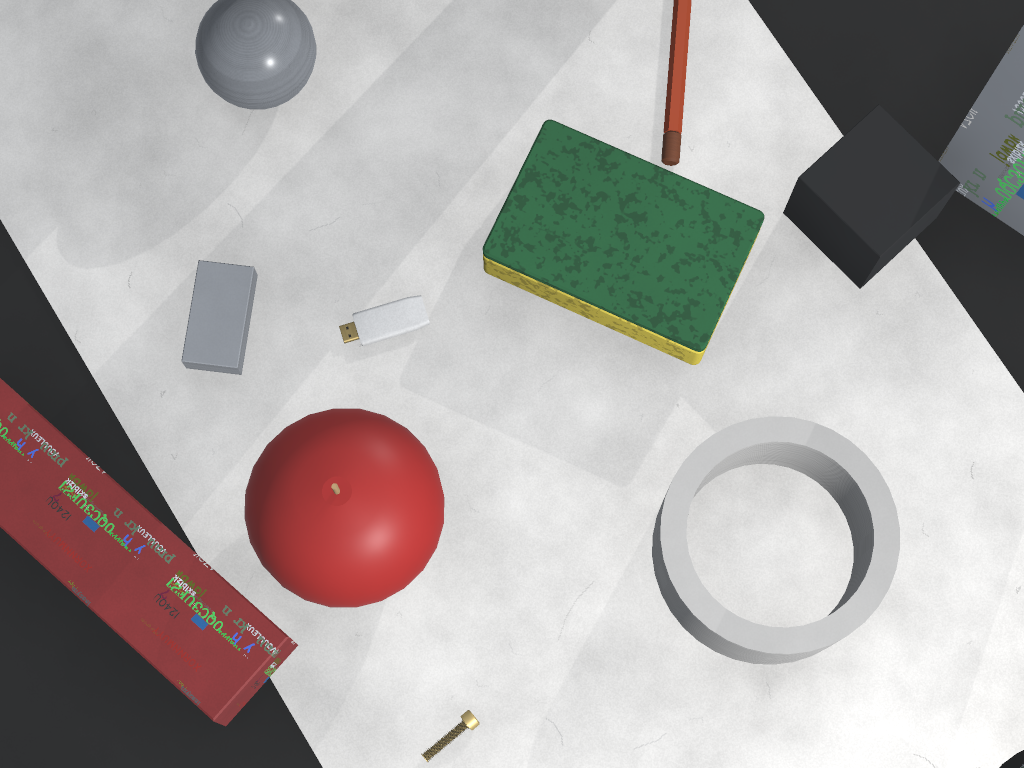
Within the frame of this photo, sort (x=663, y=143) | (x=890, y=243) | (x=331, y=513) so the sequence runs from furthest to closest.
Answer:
(x=663, y=143)
(x=890, y=243)
(x=331, y=513)

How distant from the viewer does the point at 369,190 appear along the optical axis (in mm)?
864

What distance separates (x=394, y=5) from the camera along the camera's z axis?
2.904 feet

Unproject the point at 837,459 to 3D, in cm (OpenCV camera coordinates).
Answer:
(13.3, 3.1, 78.7)

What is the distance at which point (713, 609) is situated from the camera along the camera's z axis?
0.773 m

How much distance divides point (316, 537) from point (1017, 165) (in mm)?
330

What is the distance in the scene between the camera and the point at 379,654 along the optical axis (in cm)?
81.7

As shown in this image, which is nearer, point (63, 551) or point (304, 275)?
point (63, 551)

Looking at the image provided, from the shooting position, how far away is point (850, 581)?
819 mm

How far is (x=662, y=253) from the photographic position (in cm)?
82.6

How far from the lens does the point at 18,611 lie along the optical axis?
823 mm

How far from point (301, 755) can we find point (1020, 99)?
39.7 cm

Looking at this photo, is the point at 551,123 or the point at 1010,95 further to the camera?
the point at 551,123

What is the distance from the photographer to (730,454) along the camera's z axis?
78.8cm

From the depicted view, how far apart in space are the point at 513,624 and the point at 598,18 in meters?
0.280

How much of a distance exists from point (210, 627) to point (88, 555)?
0.059m

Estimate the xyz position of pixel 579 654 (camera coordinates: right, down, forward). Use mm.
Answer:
(29, 115, 817)
